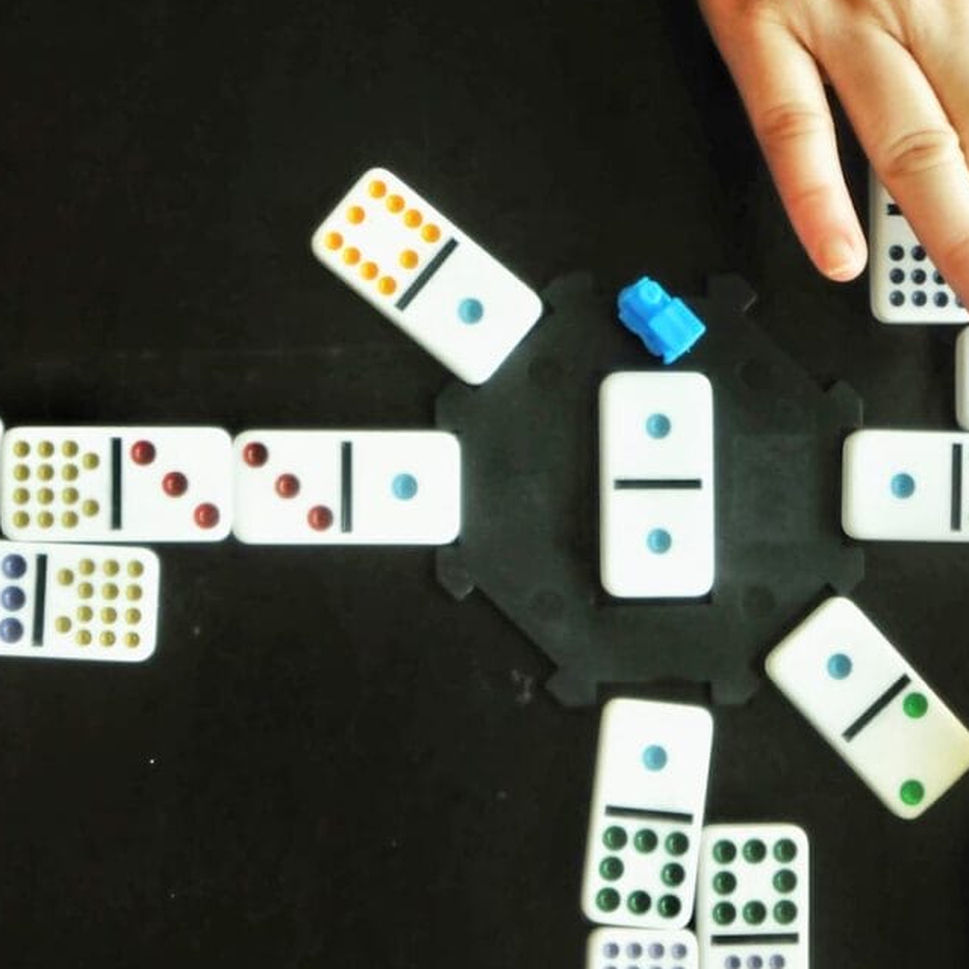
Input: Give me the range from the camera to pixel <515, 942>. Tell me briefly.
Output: About 49.1cm from the camera.
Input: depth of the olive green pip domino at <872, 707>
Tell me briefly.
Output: The olive green pip domino at <872, 707> sits about 49.2cm away.
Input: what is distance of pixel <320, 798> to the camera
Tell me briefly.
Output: About 49.0cm from the camera.
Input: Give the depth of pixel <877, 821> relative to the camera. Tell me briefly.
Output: Estimated at 49.6cm.
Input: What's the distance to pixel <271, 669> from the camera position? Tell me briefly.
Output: Close to 49.2cm.
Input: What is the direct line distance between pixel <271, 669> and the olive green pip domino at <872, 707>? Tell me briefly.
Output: approx 13.5cm
